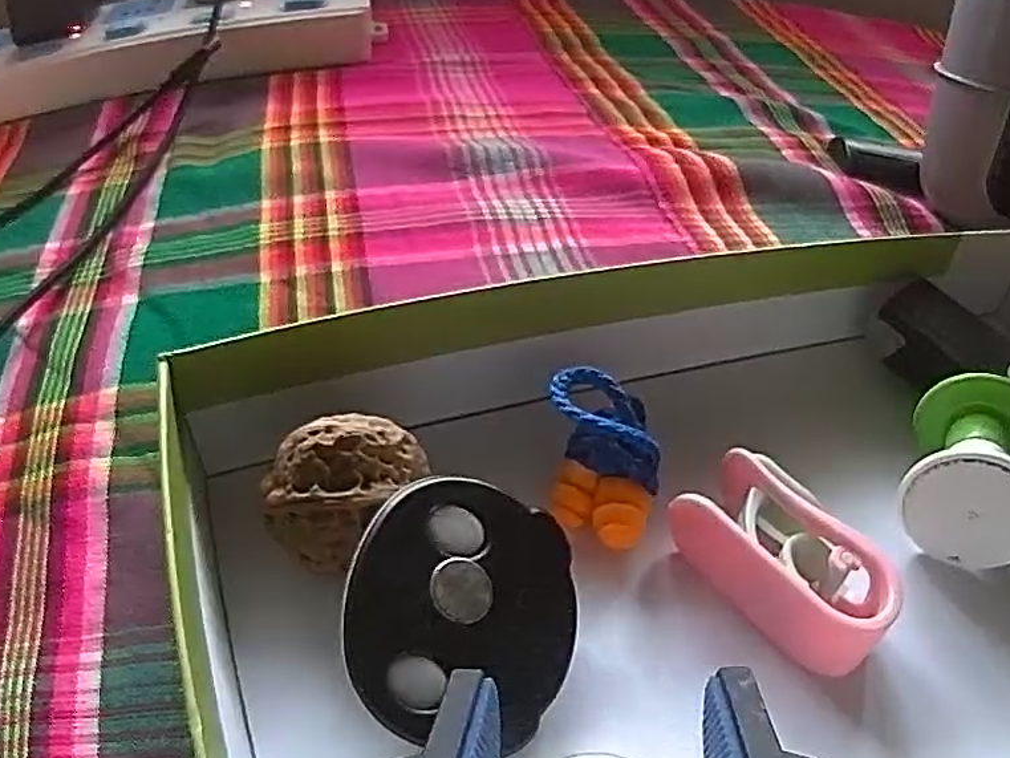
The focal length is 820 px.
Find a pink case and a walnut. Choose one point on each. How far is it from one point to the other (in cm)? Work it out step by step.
Pink case: pixel (823, 635), depth ~ 14.5 cm
Walnut: pixel (329, 478), depth ~ 13.9 cm
Difference in the image plane ~ 9.3 cm
Depth difference = 14.5 - 13.9 = 0.6 cm
Distance = sqrt(difference in the image plane**2 + depth difference**2) = sqrt(9.3**2 + 0.6**2) = 9.3 cm
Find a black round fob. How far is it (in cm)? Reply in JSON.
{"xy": [462, 575], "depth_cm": 13.1}
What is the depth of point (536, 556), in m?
0.14
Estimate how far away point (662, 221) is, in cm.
25.0
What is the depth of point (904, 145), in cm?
32.7
